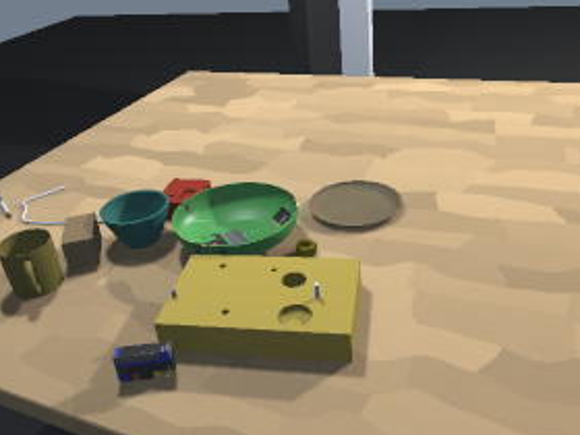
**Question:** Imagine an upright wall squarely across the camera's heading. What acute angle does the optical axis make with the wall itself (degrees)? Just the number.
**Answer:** 60

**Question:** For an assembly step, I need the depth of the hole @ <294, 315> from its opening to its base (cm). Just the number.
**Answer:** 0.7

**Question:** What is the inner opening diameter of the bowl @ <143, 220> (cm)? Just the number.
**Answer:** 9.4

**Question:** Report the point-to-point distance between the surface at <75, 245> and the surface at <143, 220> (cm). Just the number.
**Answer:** 10.2

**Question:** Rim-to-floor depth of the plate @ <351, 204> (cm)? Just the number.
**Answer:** 0.8

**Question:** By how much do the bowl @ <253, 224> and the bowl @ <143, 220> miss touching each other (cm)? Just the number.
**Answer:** 1.3

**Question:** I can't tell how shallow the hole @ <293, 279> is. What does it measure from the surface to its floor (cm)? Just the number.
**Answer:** 1.6

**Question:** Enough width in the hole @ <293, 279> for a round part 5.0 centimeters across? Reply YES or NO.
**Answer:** NO

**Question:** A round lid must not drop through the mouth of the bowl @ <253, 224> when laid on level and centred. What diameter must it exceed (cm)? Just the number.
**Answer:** 17.7

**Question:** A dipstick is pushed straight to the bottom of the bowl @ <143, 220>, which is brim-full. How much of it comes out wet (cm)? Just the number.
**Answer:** 5.4

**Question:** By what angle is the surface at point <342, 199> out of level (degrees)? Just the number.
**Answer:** 2

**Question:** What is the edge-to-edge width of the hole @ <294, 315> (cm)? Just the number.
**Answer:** 3.8

